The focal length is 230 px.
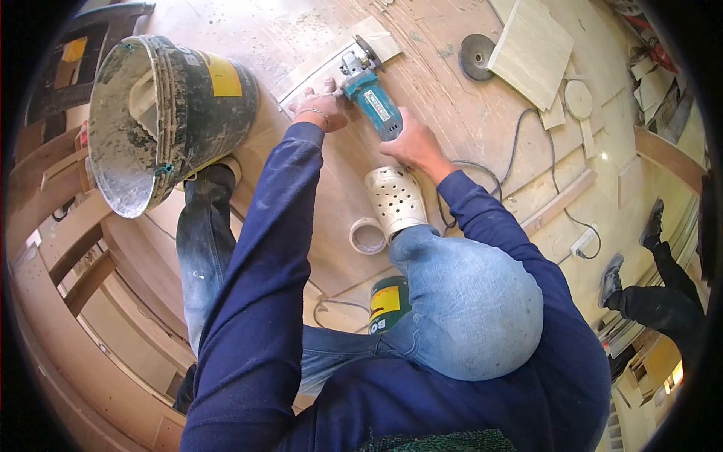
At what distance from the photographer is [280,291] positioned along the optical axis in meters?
0.193

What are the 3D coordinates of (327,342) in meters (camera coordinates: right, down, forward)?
(-0.068, 0.221, 0.408)

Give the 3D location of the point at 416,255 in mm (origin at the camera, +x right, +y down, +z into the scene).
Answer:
(90, 46, 388)

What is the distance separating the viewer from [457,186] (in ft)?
1.126

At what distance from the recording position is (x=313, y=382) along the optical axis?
35.6 centimetres

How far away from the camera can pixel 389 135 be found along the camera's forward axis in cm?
40.7

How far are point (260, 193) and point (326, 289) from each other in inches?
22.07

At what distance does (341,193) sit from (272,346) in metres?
0.440

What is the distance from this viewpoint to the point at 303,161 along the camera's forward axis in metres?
0.262

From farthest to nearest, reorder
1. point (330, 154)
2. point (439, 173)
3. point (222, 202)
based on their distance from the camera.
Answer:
point (330, 154)
point (222, 202)
point (439, 173)

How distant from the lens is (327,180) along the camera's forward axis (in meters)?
0.555

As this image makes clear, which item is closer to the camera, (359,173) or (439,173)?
(439,173)

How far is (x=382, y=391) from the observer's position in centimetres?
20.9

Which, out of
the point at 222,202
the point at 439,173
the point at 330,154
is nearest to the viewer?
the point at 439,173

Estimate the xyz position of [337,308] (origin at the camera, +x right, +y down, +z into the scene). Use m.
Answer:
(-0.090, 0.281, 0.780)

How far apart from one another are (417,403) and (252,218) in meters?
0.240

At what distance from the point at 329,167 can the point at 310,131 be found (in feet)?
0.804

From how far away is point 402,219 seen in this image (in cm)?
49.8

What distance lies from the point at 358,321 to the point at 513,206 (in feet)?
2.099

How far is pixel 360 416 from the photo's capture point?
6.58 inches

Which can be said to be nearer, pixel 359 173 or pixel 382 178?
pixel 382 178

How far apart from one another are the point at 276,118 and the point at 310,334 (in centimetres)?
47.9

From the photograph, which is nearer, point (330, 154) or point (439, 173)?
point (439, 173)
